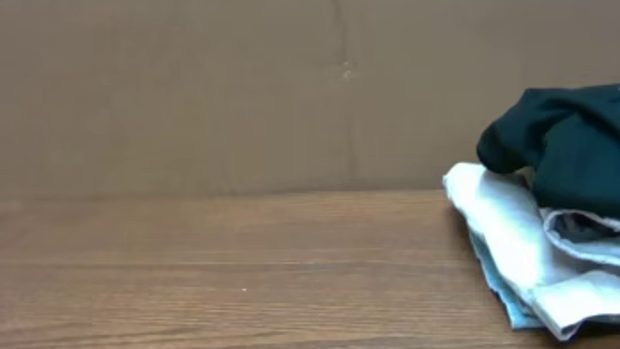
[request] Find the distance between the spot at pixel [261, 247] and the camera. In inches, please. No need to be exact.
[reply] Somewhere near 22 in.
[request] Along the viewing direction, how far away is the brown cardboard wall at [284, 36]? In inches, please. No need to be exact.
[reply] I'd say 23 in.
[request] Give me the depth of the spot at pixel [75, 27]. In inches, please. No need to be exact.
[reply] About 25 in from the camera.
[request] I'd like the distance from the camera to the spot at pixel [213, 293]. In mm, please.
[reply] It's about 482 mm away.
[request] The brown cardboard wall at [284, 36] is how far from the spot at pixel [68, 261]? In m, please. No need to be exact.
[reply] I'd say 0.31 m.
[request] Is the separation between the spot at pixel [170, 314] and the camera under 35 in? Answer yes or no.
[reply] yes
